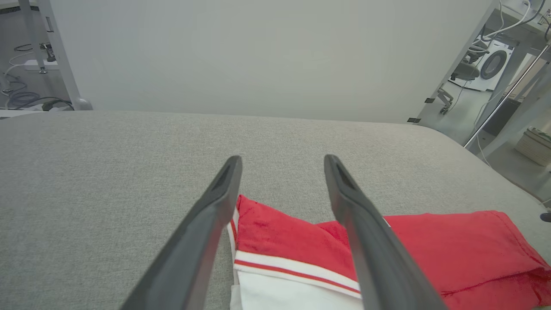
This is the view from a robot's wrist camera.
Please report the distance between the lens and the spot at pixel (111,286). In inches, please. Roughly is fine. Around 7 inches
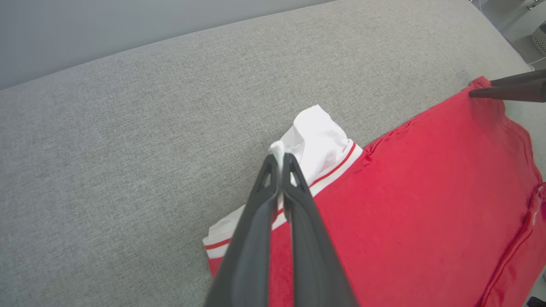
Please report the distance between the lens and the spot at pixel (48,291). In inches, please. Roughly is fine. Around 5 inches
